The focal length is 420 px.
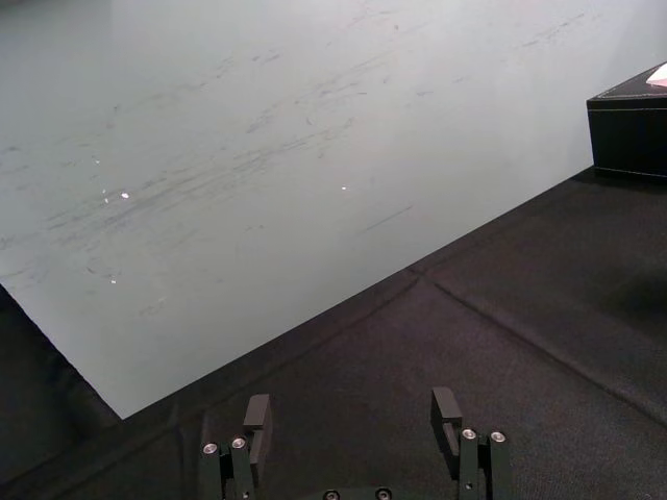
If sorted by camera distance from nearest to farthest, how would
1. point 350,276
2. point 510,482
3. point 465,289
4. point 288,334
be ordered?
point 510,482
point 465,289
point 288,334
point 350,276

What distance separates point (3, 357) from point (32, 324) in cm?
5.3

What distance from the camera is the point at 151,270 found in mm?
628

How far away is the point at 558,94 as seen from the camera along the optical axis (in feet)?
2.474

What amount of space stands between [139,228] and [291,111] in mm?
285

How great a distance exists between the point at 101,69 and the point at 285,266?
0.382 m

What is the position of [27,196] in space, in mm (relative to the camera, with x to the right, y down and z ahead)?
(-433, -75, 572)

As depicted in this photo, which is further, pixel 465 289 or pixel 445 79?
pixel 445 79

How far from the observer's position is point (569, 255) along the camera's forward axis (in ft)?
1.429

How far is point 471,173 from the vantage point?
745 millimetres

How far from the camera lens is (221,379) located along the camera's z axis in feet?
1.775

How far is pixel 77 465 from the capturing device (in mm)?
495

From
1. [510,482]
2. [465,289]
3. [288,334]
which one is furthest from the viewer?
[288,334]

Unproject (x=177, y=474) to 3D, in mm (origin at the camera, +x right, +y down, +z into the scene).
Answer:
(-164, 232, 423)

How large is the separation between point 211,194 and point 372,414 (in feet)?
1.319

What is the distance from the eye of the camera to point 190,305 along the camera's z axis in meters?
0.660

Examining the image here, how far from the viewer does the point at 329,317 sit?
0.563m

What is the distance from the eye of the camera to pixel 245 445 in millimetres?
155

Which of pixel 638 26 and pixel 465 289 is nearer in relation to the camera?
pixel 465 289

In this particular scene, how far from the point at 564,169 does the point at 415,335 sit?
57.3 cm

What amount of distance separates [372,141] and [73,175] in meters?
0.443

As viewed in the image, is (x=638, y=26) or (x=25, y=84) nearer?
(x=25, y=84)

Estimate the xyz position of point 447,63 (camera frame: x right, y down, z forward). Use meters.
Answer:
(0.179, -0.305, 0.668)
